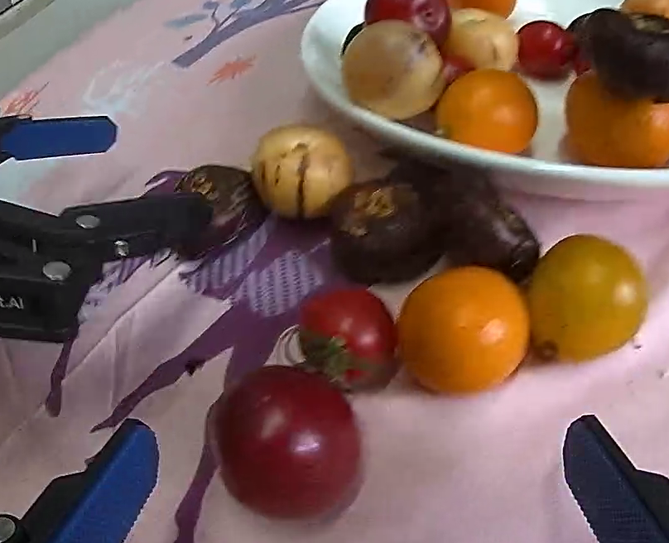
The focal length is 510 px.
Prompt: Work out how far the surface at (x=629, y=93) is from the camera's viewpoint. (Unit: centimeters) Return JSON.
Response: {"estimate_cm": 13.8}

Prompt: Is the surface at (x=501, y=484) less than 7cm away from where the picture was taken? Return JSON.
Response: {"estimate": false}

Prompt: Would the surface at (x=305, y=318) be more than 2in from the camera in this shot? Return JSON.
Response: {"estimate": true}

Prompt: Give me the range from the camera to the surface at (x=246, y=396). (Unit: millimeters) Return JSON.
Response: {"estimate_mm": 122}

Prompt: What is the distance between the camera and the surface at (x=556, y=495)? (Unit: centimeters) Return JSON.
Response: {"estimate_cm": 11.8}

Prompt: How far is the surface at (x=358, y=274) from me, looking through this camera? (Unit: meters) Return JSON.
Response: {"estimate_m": 0.176}

